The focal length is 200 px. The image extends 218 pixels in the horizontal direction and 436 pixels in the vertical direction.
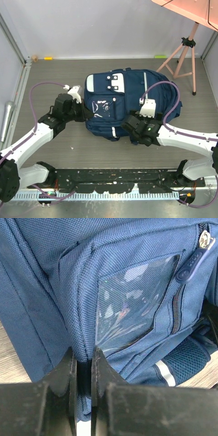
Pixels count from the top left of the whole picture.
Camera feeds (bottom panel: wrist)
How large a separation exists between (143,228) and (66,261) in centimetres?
5.4

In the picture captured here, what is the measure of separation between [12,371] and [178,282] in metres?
0.200

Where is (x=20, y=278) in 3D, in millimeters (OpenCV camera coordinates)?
(-65, -36, 137)

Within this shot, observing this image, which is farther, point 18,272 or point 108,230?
point 18,272

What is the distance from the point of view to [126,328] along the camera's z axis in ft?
0.545

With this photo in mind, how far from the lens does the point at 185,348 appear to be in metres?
0.268

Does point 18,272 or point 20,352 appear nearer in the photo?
point 18,272

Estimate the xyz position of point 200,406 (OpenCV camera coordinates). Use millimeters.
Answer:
(15, 13, 34)

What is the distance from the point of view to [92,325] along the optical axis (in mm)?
119

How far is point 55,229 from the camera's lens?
4.47 inches

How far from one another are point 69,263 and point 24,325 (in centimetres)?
7.4

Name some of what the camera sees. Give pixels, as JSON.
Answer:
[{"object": "clear pocket", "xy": [132, 304]}]

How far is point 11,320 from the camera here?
15.7 cm

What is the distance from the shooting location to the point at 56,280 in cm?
12.5

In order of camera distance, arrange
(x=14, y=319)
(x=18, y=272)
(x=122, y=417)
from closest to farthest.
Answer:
(x=122, y=417)
(x=18, y=272)
(x=14, y=319)

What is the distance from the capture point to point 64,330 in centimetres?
13.8

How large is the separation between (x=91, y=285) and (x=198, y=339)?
21.4 cm

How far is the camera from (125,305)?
0.150 m
